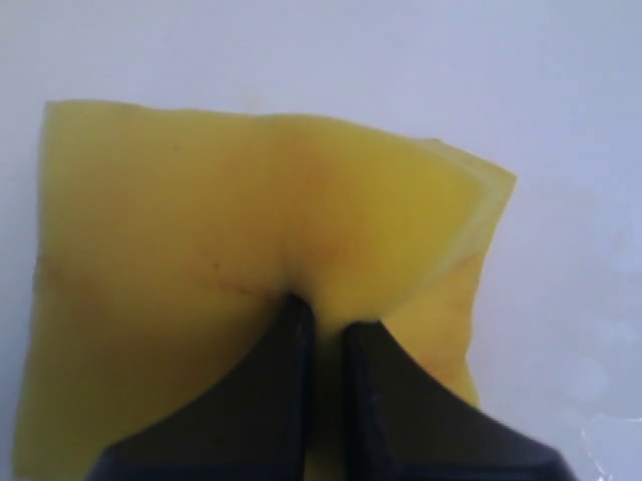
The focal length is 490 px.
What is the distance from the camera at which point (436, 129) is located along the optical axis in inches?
6.59

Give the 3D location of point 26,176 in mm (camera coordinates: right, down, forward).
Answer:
(-122, -18, 207)

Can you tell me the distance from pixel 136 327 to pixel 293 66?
4.13 inches

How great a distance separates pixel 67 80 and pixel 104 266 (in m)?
0.102

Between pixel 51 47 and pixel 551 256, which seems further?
pixel 51 47

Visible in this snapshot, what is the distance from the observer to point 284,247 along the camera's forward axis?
5.23 inches

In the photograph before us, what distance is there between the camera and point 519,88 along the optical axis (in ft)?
0.534

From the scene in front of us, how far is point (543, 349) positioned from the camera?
15.5 cm

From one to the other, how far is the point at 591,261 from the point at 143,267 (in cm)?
13.4

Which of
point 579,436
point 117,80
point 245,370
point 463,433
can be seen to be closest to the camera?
point 463,433

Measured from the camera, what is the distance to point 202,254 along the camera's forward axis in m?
0.138

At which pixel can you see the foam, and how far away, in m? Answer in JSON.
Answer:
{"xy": [202, 230], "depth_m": 0.140}

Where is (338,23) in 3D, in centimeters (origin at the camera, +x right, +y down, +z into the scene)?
(0.7, -7.1, 17.9)

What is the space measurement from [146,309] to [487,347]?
10.5 centimetres

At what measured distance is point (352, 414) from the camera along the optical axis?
0.220 feet

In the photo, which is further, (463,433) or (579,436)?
(579,436)

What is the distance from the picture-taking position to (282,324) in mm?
100

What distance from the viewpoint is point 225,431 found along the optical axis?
6.1 centimetres
